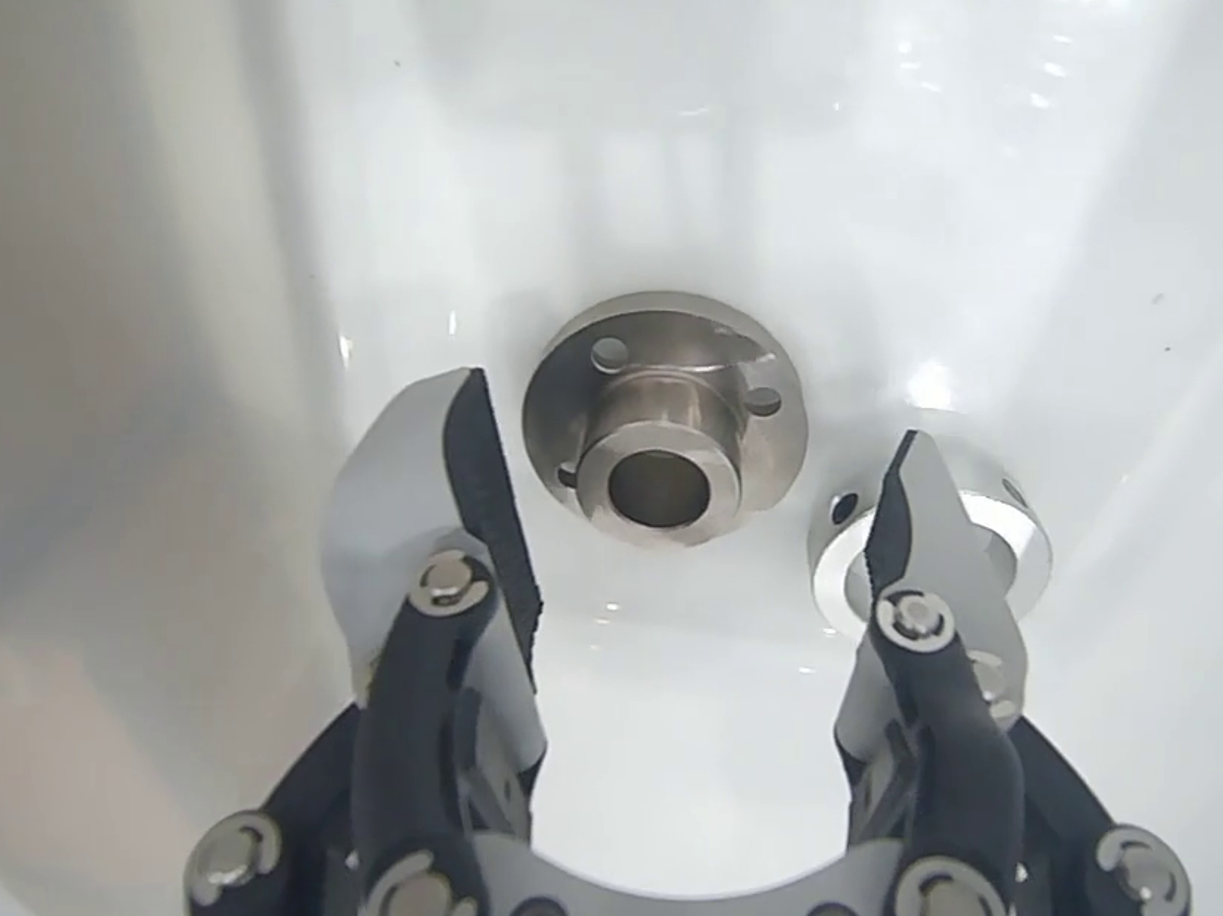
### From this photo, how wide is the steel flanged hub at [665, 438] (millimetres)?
Close to 53 mm.

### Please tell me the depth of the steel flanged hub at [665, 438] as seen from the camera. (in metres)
It's 0.118 m away.

